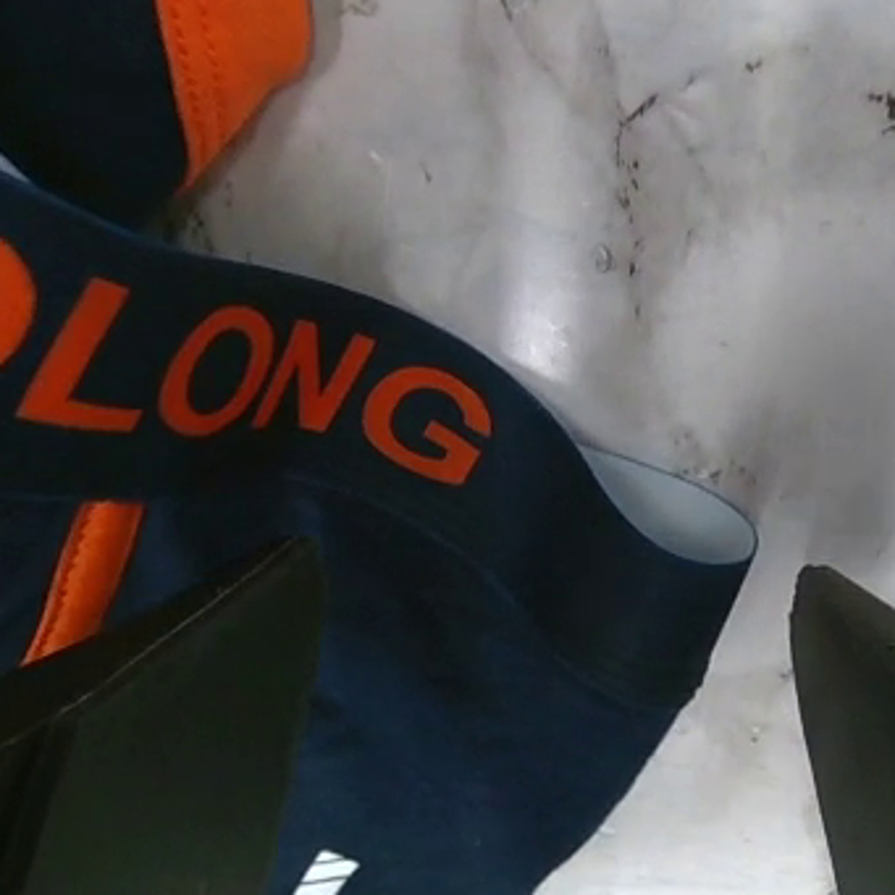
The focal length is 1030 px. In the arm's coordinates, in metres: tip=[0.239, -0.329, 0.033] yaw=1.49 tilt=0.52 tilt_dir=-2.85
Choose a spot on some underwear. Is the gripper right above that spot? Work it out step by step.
Underwear: pixel (22, 418)
Where the gripper would land: (546, 569)
Offset right in the picture ~ -0.039 m
Offset up in the picture ~ 0.040 m
Picture right, in the arm's axes = (cos(yaw), sin(yaw)) = (cos(1.49), sin(1.49)) = (0.081, 0.997)
Picture up, in the arm's axes = (-sin(yaw), cos(yaw)) = (-0.997, 0.081)
Move = offset right * picture right + offset up * picture up = -0.039 * (0.081, 0.997) + 0.040 * (-0.997, 0.081) = (-0.043, -0.036) m
Goal = tip + move = (0.239, -0.329) + (-0.043, -0.036) = (0.196, -0.365) m
Distance to move = sqrt((-0.043)**2 + (-0.036)**2) = 0.056 m
Lined up (within 0.02 m)? 0.056 >= 0.02, so no
